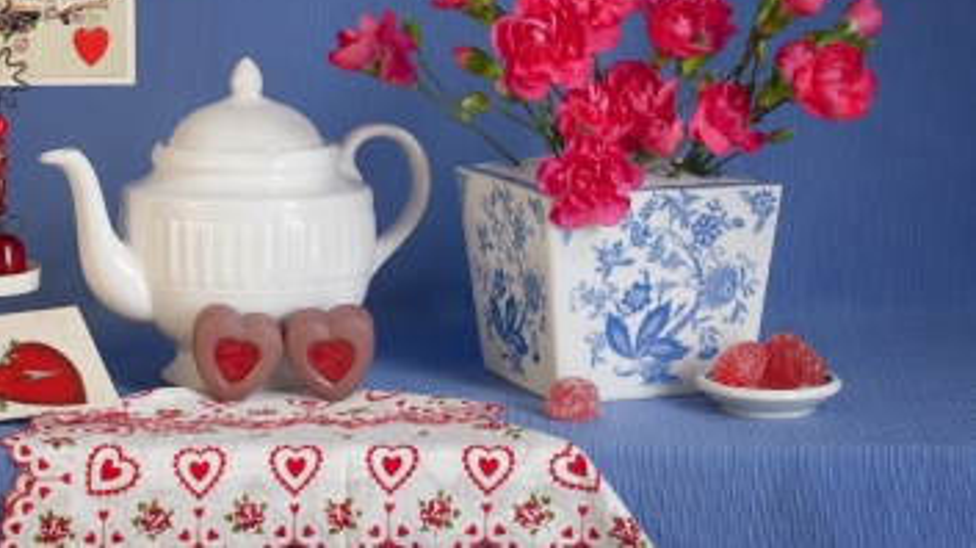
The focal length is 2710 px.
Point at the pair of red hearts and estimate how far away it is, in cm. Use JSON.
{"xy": [266, 344], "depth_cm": 152.1}
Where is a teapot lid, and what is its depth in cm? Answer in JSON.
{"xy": [244, 120], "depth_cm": 157.2}
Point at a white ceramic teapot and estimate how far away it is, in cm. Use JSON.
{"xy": [239, 220], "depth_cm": 154.0}
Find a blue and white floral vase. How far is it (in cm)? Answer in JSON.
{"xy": [617, 280], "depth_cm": 152.2}
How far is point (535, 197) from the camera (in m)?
1.521
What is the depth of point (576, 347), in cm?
153.0
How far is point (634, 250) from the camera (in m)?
1.521
